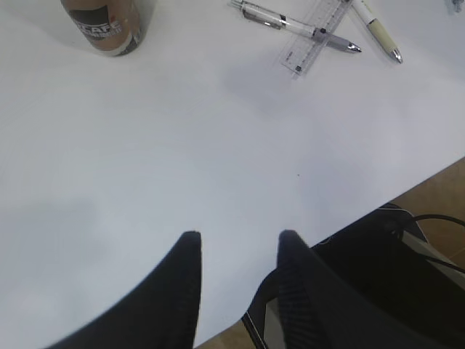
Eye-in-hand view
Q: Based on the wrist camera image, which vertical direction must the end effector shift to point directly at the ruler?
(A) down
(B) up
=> B
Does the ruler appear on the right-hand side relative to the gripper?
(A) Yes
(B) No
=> A
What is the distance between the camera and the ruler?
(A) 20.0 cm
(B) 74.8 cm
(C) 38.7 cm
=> C
